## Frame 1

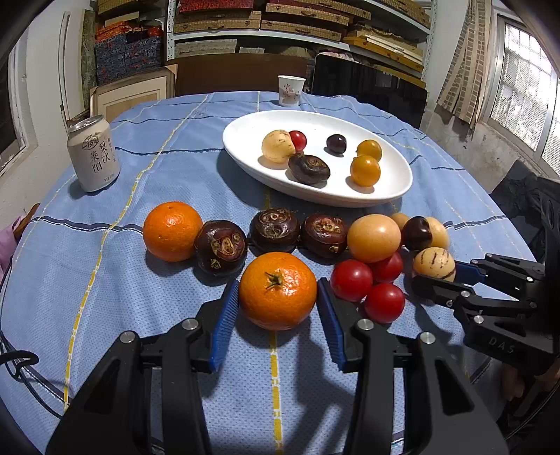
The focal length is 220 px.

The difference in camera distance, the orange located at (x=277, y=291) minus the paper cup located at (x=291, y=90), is -360 mm.
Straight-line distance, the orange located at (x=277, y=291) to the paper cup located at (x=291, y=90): 529 mm.
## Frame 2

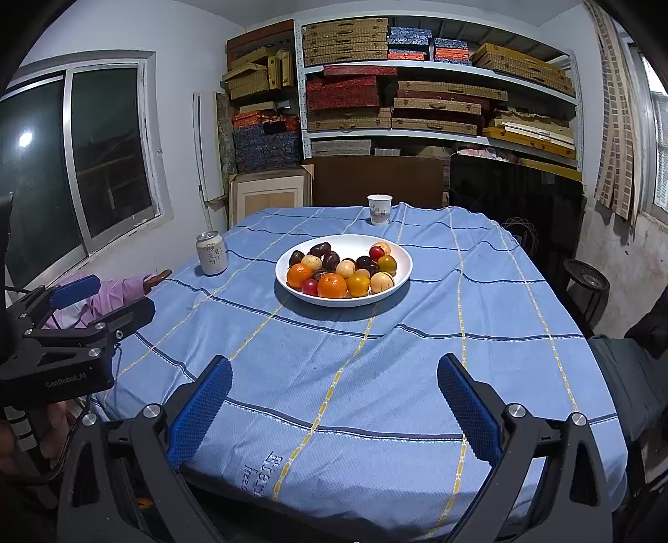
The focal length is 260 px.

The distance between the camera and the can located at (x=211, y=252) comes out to 518 mm.
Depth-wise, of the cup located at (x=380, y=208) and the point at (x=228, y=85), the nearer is the cup located at (x=380, y=208).
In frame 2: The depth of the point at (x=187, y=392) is 79 mm.
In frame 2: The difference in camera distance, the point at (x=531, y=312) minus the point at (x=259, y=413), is 100 mm.
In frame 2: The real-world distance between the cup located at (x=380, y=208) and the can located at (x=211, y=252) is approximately 471 mm.
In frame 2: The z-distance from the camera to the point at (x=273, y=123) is 1633 mm.
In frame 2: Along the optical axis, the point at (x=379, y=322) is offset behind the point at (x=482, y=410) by 315 mm.
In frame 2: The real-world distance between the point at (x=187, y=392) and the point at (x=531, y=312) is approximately 480 mm.
